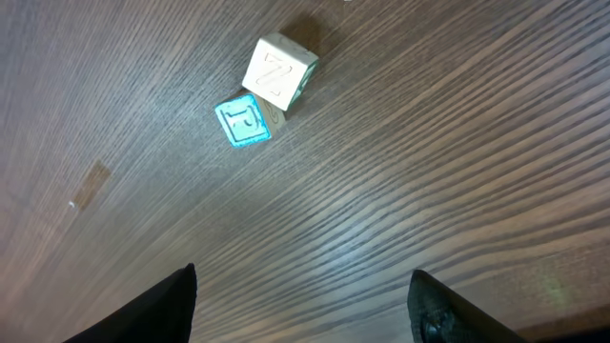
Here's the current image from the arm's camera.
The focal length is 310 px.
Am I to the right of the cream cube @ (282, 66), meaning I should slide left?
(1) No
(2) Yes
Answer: (2) Yes
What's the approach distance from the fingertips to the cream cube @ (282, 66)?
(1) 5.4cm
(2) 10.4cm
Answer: (2) 10.4cm
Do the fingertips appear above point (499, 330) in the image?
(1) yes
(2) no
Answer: (1) yes
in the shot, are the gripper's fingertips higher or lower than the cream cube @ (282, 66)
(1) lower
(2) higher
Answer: (1) lower
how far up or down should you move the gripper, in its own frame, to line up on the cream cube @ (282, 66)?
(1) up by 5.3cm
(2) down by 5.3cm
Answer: (1) up by 5.3cm
